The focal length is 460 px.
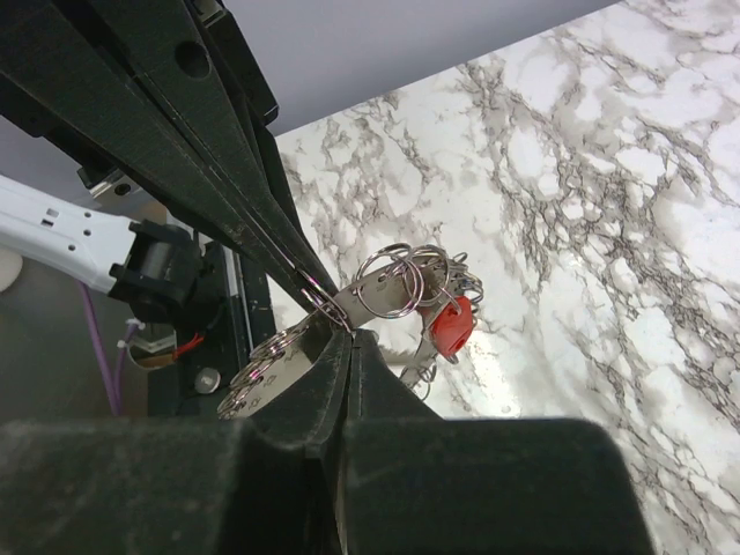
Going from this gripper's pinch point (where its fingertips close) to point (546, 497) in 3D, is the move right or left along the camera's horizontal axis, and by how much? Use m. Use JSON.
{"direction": "right", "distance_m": 0.018}

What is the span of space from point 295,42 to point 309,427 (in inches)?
24.84

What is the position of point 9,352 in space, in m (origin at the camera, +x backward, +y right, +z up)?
(-0.597, -0.484, -0.096)

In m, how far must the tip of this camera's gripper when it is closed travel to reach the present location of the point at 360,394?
0.059

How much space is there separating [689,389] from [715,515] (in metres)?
0.099

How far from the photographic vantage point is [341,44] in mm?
619

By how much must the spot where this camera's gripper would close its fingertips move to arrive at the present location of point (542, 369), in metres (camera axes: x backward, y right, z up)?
(-0.284, 0.169, -0.066)

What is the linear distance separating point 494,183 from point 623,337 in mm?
225

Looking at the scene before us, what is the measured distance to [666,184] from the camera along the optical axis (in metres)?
0.491

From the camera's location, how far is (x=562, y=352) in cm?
43.7

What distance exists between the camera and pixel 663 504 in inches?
14.32

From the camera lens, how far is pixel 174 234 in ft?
1.463

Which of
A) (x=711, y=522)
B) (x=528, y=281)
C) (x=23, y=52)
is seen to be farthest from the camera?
(x=528, y=281)

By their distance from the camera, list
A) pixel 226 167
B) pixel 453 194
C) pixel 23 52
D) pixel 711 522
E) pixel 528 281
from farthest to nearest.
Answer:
pixel 453 194, pixel 528 281, pixel 711 522, pixel 226 167, pixel 23 52

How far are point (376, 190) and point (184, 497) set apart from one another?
565mm

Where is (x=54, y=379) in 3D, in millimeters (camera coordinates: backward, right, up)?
(-560, -397, -125)

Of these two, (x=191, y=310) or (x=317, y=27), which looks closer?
(x=191, y=310)

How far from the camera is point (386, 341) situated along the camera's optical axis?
484mm

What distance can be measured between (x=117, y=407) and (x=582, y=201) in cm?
57.8

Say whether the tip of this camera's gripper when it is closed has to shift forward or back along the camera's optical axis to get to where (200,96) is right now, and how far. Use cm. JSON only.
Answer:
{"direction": "back", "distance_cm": 2.6}

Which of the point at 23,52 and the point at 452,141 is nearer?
the point at 23,52

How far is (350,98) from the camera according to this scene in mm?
693

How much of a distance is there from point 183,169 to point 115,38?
34mm

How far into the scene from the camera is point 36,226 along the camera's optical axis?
375 millimetres

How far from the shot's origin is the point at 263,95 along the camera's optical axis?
0.174 metres

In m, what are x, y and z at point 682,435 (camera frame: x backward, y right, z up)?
(-0.382, 0.264, -0.132)
